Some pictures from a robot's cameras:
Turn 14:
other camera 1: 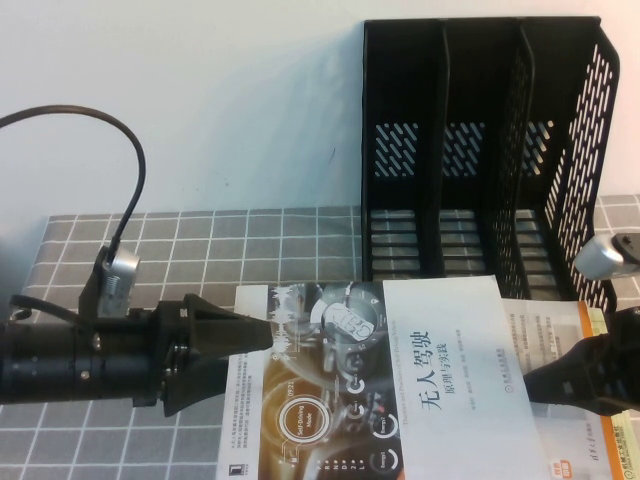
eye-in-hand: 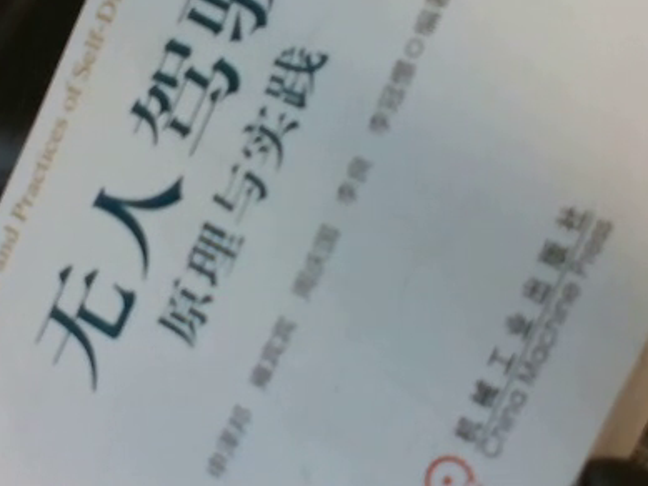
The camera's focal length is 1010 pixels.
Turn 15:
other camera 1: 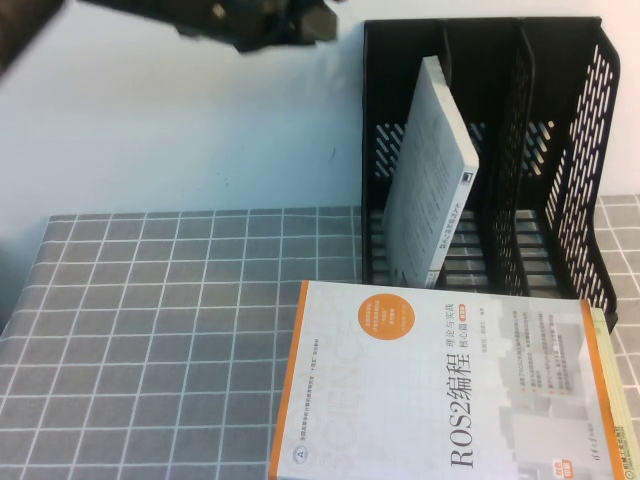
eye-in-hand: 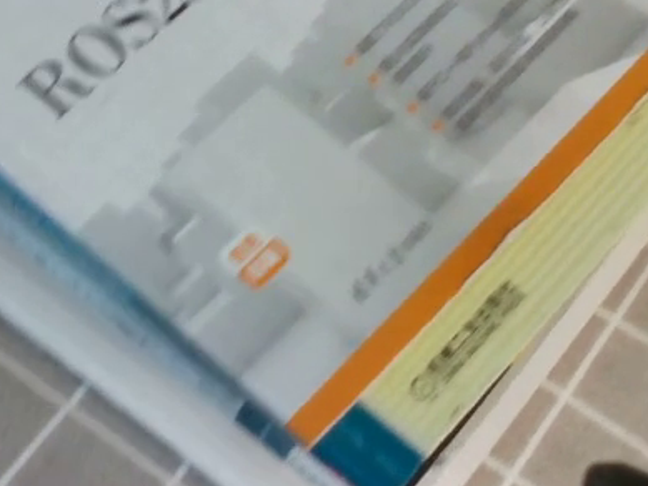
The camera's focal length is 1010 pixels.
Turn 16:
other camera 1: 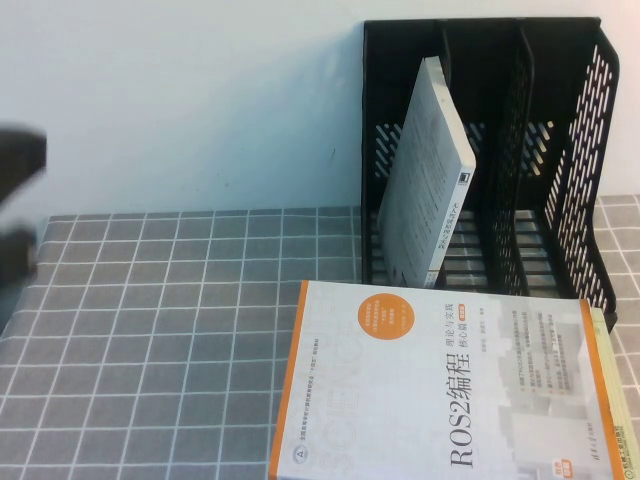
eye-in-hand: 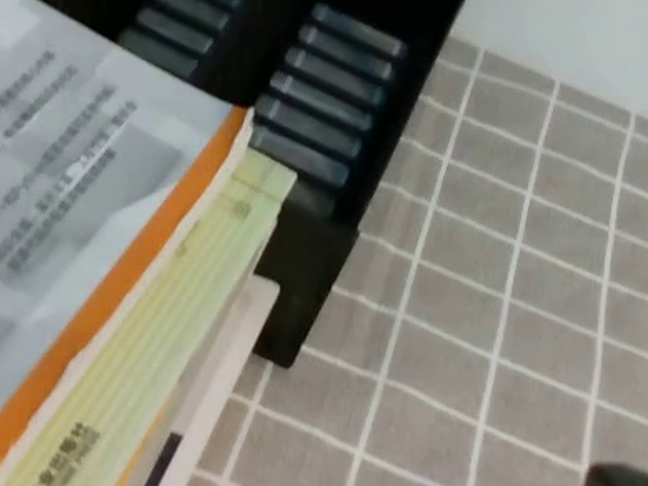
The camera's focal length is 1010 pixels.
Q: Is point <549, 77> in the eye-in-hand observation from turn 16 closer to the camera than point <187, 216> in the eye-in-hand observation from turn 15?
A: no
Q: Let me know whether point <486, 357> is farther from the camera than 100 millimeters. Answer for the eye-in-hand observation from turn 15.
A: yes
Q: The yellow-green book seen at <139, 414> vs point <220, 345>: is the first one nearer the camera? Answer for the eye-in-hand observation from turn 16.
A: yes
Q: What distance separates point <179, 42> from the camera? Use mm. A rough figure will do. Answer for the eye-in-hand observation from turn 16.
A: 543 millimeters
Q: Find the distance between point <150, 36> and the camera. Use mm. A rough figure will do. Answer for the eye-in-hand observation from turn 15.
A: 277 millimeters
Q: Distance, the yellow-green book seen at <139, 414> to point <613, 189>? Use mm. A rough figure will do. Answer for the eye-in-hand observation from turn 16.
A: 384 millimeters
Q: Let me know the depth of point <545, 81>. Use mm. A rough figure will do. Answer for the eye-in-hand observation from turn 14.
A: 147 millimeters
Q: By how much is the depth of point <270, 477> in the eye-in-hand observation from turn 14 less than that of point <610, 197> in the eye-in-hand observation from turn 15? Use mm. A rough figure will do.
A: 133 millimeters
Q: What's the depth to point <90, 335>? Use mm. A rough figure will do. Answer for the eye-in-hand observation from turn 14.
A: 171 millimeters
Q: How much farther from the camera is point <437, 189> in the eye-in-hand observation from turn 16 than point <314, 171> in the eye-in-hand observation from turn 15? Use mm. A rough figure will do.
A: 268 millimeters
